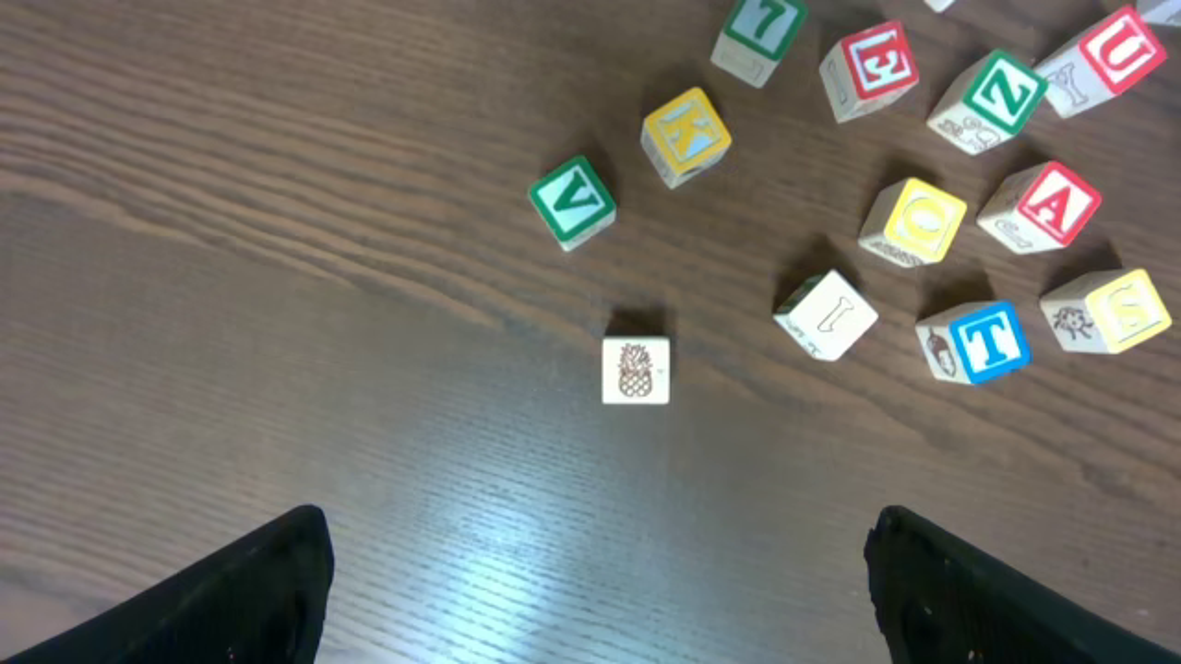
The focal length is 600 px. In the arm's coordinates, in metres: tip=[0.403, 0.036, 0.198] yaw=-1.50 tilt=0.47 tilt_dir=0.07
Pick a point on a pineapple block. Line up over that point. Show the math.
Pineapple block: at (637, 356)
Going straight down, the gripper lands at: (591, 407)
Offset right in the picture: about 0.020 m
Offset up in the picture: about 0.026 m
Picture right, in the arm's axes = (cos(yaw), sin(yaw)) = (cos(-1.50), sin(-1.50)) = (0.071, -0.997)
Picture up, in the arm's axes = (-sin(yaw), cos(yaw)) = (0.997, 0.071)
Move = offset right * picture right + offset up * picture up = 0.020 * (0.071, -0.997) + 0.026 * (0.997, 0.071) = (0.027, -0.018) m
Target = tip + move = (0.403, 0.036) + (0.027, -0.018) = (0.430, 0.018) m
Distance to move = sqrt(0.027^2 + (-0.018)^2) = 0.032 m
Lined up already (within 0.02 m)? 0.032 >= 0.02, so no
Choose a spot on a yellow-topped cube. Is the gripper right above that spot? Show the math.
Yellow-topped cube: at (687, 141)
Going straight down, the gripper lands at: (591, 407)
Offset right in the picture: about 0.041 m
Offset up in the picture: about 0.123 m
Picture right, in the arm's axes = (cos(yaw), sin(yaw)) = (cos(-1.50), sin(-1.50)) = (0.071, -0.997)
Picture up, in the arm's axes = (-sin(yaw), cos(yaw)) = (0.997, 0.071)
Move = offset right * picture right + offset up * picture up = 0.041 * (0.071, -0.997) + 0.123 * (0.997, 0.071) = (0.126, -0.032) m
Target = tip + move = (0.403, 0.036) + (0.126, -0.032) = (0.529, 0.004) m
Distance to move = sqrt(0.126^2 + (-0.032)^2) = 0.130 m
Lined up (within 0.02 m)? 0.130 >= 0.02, so no
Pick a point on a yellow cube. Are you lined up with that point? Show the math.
Yellow cube: at (1104, 312)
Going straight down, the gripper lands at: (591, 407)
Offset right in the picture: about 0.230 m
Offset up in the picture: about 0.048 m
Picture right, in the arm's axes = (cos(yaw), sin(yaw)) = (cos(-1.50), sin(-1.50)) = (0.071, -0.997)
Picture up, in the arm's axes = (-sin(yaw), cos(yaw)) = (0.997, 0.071)
Move = offset right * picture right + offset up * picture up = 0.230 * (0.071, -0.997) + 0.048 * (0.997, 0.071) = (0.064, -0.226) m
Target = tip + move = (0.403, 0.036) + (0.064, -0.226) = (0.467, -0.190) m
Distance to move = sqrt(0.064^2 + (-0.226)^2) = 0.235 m
Lined up (within 0.02 m)? 0.235 >= 0.02, so no
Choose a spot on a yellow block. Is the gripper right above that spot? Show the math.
Yellow block: at (929, 211)
Going straight down, the gripper lands at: (591, 407)
Offset right in the picture: about 0.150 m
Offset up in the picture: about 0.093 m
Picture right, in the arm's axes = (cos(yaw), sin(yaw)) = (cos(-1.50), sin(-1.50)) = (0.071, -0.997)
Picture up, in the arm's axes = (-sin(yaw), cos(yaw)) = (0.997, 0.071)
Move = offset right * picture right + offset up * picture up = 0.150 * (0.071, -0.997) + 0.093 * (0.997, 0.071) = (0.103, -0.143) m
Target = tip + move = (0.403, 0.036) + (0.103, -0.143) = (0.506, -0.107) m
Distance to move = sqrt(0.103^2 + (-0.143)^2) = 0.176 m
Lined up (within 0.02 m)? 0.176 >= 0.02, so no
